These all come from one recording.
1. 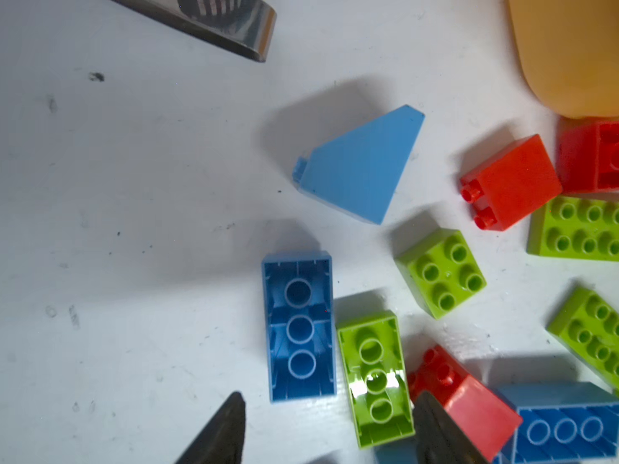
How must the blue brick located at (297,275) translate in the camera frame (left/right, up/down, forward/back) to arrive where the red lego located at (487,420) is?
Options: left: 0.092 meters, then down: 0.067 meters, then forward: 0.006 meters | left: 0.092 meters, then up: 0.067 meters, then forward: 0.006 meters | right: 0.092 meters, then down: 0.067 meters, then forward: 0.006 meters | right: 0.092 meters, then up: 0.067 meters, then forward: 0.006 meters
right: 0.092 meters, then down: 0.067 meters, then forward: 0.006 meters

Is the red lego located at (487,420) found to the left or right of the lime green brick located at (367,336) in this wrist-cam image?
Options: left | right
right

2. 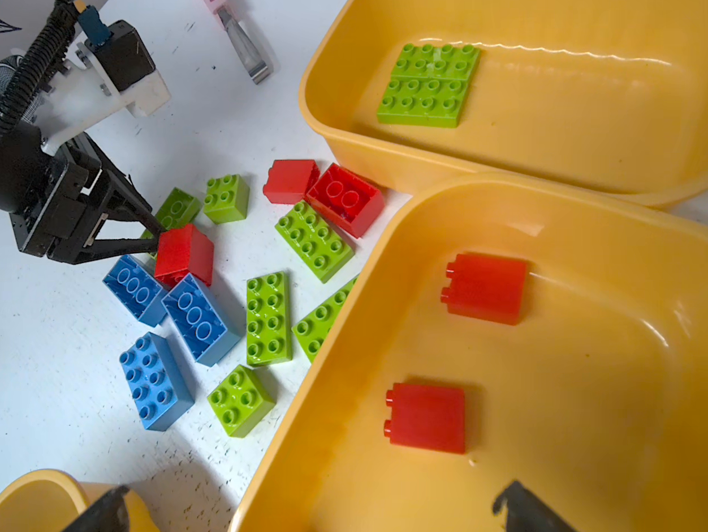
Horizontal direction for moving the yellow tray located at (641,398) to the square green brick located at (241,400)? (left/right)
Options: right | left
left

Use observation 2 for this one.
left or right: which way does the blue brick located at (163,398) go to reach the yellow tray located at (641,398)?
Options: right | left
right

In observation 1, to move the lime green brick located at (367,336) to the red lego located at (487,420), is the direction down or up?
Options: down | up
down

